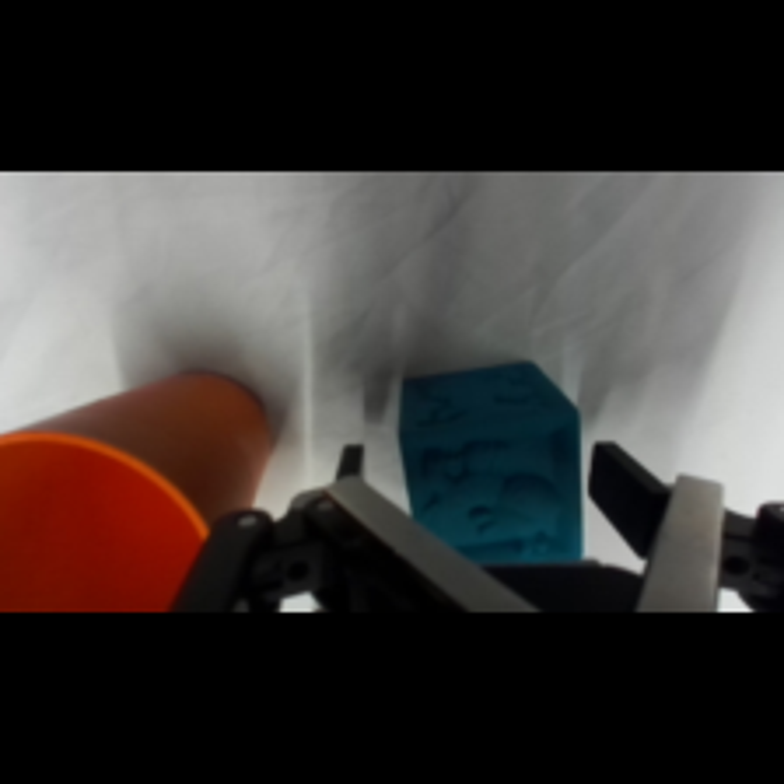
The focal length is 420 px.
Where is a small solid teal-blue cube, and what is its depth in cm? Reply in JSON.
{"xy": [491, 467], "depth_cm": 13.2}
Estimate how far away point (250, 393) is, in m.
0.179
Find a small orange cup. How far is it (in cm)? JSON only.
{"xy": [124, 495], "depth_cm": 17.0}
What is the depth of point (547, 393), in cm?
13.9
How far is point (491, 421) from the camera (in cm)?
12.9
